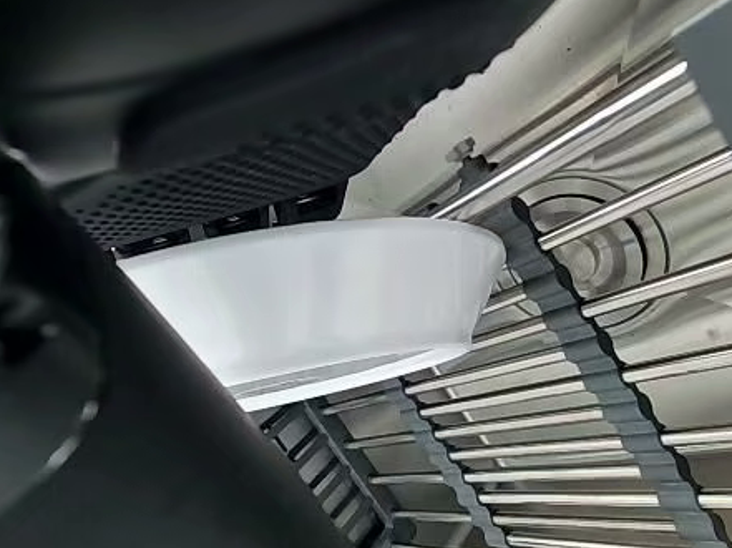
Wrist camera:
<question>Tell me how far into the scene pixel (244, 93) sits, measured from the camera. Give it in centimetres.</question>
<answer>5.8cm</answer>
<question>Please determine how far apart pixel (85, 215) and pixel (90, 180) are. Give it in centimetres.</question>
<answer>1.2cm</answer>
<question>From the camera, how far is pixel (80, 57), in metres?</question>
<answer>0.048m</answer>
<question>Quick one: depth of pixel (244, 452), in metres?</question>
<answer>0.062m</answer>
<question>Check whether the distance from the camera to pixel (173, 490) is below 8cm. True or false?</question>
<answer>True</answer>
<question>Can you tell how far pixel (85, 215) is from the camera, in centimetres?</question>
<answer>7.2cm</answer>
